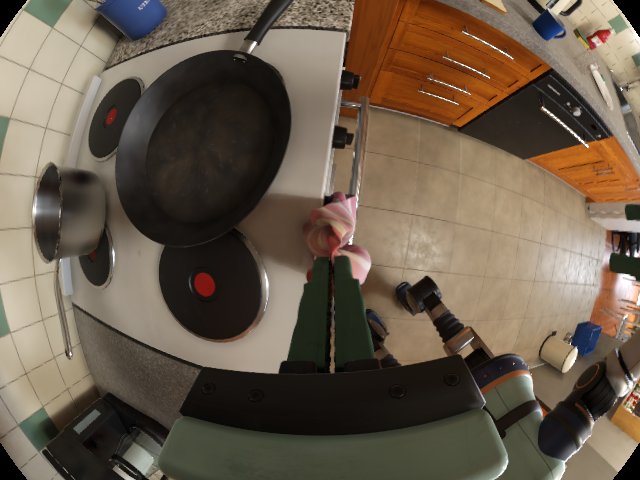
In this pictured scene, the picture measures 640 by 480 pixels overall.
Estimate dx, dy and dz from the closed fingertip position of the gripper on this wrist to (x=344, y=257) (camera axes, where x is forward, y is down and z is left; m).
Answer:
(-0.010, -0.007, -0.008)

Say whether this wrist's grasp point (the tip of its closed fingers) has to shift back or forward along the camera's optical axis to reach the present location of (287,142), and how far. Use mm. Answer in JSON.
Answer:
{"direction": "forward", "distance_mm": 63}

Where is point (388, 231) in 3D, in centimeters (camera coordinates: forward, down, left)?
(120.2, -4.6, -37.2)

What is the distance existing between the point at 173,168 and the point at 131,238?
0.152 metres

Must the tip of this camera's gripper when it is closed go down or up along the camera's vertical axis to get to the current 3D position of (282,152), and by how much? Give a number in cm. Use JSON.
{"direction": "up", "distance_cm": 11.6}

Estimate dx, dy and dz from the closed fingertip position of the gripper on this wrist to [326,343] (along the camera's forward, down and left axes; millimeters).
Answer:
(-83, 22, 7)

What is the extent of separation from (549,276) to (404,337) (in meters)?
1.445

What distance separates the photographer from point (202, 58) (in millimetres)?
226

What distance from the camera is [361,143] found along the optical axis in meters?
0.413

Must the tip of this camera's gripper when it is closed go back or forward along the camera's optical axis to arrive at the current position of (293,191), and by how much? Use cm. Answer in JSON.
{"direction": "forward", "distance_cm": 12.5}

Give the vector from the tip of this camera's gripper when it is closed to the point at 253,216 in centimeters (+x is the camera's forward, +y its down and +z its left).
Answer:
(12.8, -5.1, 9.8)

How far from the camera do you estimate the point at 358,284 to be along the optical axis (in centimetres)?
12.1

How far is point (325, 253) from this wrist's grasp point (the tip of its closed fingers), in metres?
0.072

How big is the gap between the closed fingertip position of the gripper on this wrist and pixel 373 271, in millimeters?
1102

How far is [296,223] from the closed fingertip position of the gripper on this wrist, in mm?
140

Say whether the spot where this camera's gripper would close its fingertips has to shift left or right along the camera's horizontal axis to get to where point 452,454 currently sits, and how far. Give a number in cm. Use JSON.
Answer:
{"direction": "right", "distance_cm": 1.7}

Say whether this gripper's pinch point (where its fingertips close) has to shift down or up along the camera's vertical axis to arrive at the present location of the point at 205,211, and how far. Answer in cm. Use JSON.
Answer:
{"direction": "up", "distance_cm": 5.8}

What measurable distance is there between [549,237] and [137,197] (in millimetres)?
2329

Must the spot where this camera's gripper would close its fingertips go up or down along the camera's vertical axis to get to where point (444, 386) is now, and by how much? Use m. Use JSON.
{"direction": "down", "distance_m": 0.018}

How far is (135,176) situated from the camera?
0.263 m
